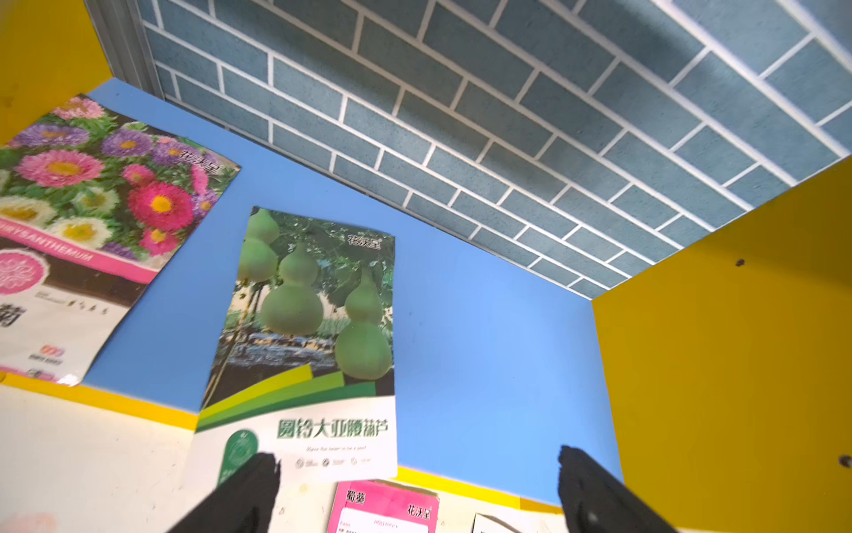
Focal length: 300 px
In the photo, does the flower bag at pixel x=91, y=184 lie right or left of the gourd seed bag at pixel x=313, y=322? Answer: left
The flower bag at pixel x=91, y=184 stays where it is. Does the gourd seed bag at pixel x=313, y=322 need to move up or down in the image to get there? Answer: up
